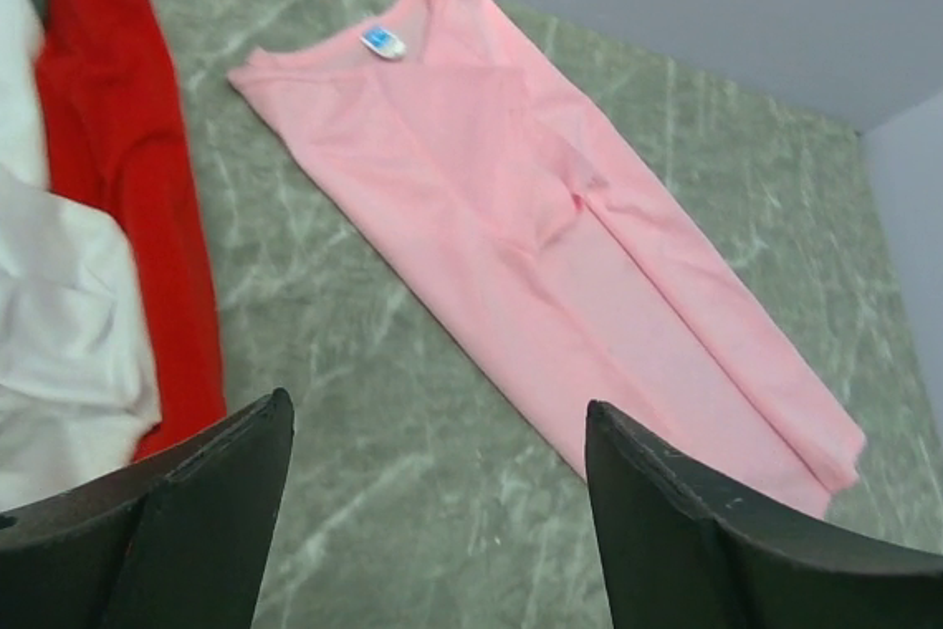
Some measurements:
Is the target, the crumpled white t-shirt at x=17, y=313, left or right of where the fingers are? left
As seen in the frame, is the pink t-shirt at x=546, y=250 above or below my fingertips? above
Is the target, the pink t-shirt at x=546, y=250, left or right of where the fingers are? right
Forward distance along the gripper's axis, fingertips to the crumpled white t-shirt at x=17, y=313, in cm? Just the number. 8.6
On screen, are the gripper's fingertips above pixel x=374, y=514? yes
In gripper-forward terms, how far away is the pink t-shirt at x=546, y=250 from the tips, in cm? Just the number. 29.2
